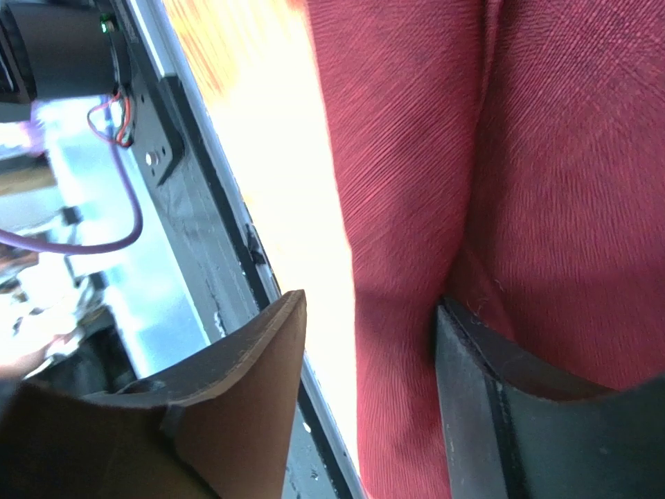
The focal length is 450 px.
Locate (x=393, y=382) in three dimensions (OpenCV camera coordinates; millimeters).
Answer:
(21, 44, 147)

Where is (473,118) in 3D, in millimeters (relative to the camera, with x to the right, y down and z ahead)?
(41, -38, 126)

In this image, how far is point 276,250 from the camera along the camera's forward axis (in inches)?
10.44

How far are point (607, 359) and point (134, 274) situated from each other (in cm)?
54.3

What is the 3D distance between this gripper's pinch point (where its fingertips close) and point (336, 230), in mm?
68

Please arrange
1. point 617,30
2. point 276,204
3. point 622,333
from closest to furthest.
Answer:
point 617,30
point 622,333
point 276,204

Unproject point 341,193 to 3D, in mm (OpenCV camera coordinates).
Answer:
(3, -17, 139)

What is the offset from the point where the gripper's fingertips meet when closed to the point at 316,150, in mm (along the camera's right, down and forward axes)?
(-18, -61, 55)

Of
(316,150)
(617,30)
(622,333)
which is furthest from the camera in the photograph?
(316,150)

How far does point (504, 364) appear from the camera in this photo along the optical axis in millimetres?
82

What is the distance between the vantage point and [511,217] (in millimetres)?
134

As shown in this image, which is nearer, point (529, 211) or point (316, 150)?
point (529, 211)

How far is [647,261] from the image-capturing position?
106 mm

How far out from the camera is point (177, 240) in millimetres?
385

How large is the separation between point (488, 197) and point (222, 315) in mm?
269

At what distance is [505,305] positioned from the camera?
0.145 meters

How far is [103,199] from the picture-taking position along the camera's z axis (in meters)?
0.555

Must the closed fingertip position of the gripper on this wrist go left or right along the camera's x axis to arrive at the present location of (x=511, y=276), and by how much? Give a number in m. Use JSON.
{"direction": "right", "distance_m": 0.046}

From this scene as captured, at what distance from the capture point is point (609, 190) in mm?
108

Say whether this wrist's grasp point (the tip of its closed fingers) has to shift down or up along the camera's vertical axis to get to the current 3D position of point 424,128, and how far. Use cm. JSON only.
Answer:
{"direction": "up", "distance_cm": 5.1}

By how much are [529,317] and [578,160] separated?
0.174 feet

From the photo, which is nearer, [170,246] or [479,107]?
[479,107]

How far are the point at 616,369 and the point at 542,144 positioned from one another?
0.068 metres

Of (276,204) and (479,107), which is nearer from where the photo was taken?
(479,107)

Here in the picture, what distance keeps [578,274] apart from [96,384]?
3.350ft

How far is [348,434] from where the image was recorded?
26.7cm

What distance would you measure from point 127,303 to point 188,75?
17.85 inches
